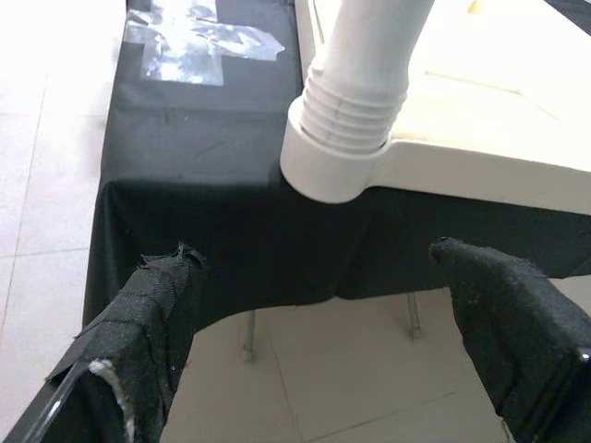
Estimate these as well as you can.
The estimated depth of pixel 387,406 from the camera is 84 cm.
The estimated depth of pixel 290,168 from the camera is 21 cm.
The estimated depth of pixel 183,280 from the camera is 8 cm.
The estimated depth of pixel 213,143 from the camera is 22 cm.
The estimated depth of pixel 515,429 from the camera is 7 cm.
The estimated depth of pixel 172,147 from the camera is 22 cm.
